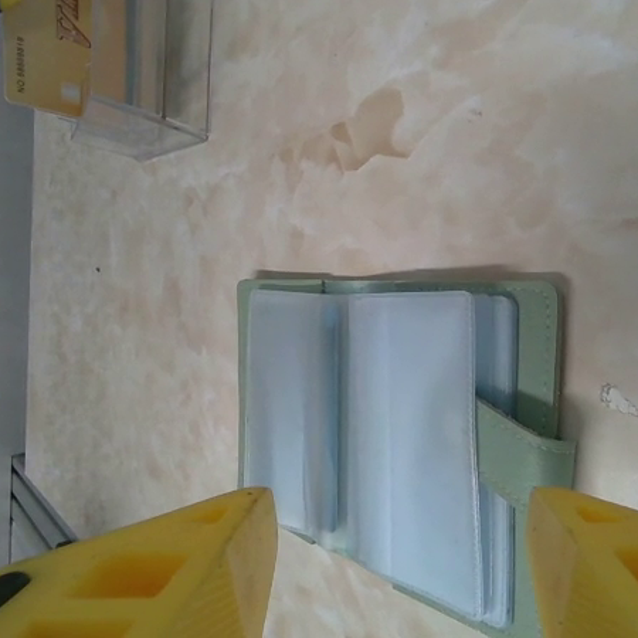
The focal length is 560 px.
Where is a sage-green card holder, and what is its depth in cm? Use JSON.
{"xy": [400, 400], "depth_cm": 17.9}
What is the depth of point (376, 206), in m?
0.203
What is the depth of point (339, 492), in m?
0.205
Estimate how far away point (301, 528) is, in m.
0.215
